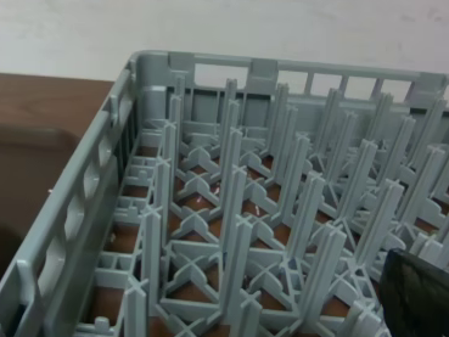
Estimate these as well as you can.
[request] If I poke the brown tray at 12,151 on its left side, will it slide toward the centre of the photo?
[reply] yes
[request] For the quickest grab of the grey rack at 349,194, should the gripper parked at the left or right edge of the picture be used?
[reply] right
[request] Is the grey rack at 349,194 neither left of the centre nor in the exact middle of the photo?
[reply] yes
